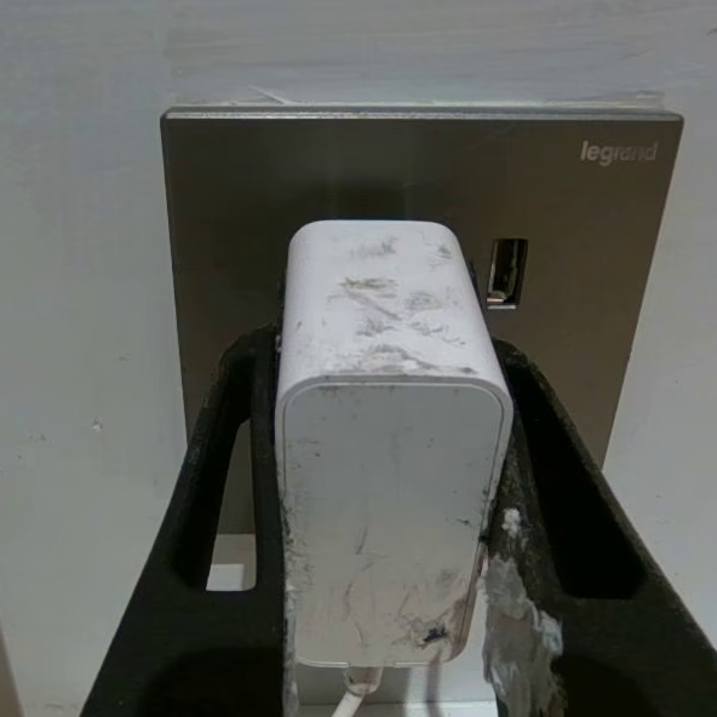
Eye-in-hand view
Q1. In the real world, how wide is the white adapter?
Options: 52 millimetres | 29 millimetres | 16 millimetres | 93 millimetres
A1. 29 millimetres

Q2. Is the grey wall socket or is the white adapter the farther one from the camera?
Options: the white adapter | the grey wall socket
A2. the grey wall socket

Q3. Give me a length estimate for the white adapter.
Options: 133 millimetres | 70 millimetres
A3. 70 millimetres

